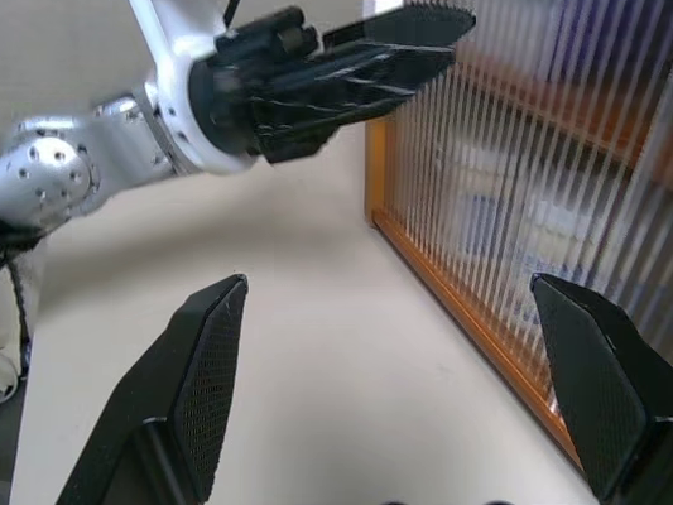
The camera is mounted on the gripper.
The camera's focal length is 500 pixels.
Point x=235, y=62 appears at a camera distance of 20.8 cm.
The distance from the camera to point x=543, y=169 is 22.4 cm.
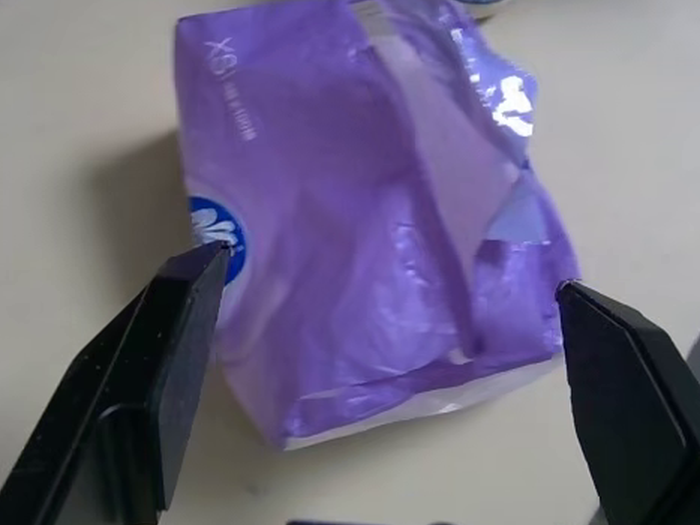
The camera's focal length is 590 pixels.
Point x=218, y=209 appears at a camera distance of 15.5 cm.
The distance from the camera to point x=261, y=233 is 15.5 cm.
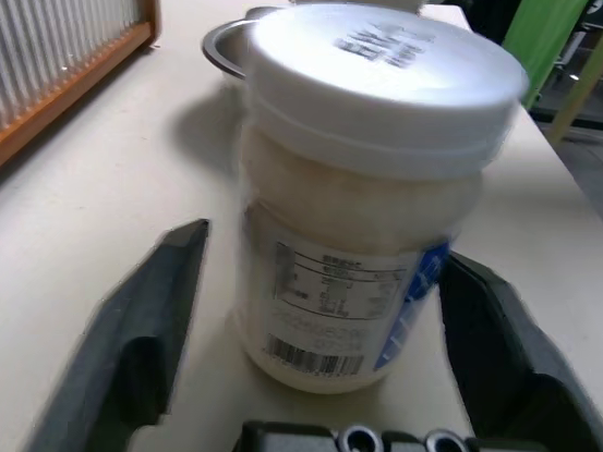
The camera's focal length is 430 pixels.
Point x=118, y=7 appears at a camera distance of 27.9 cm.
The distance from the camera to point x=413, y=86 is 7.4 cm.
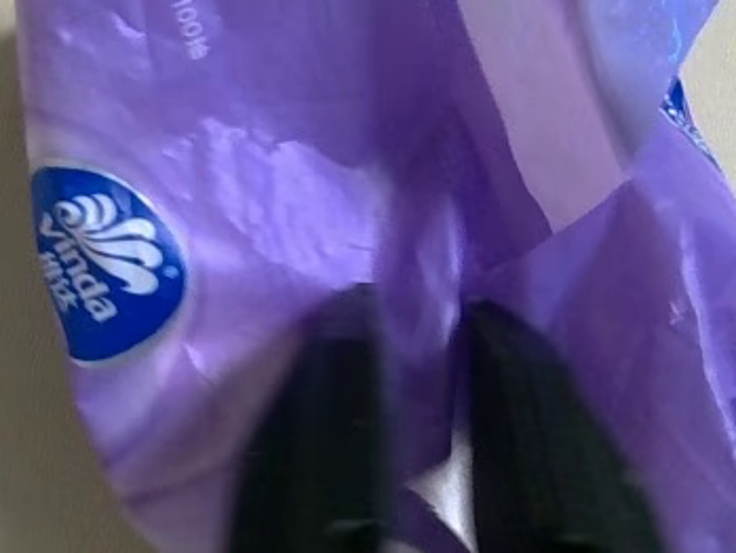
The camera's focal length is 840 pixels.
Point x=319, y=180 appears at a camera distance of 11.3 cm.
The distance from the camera to point x=237, y=203 is 10.7 cm.
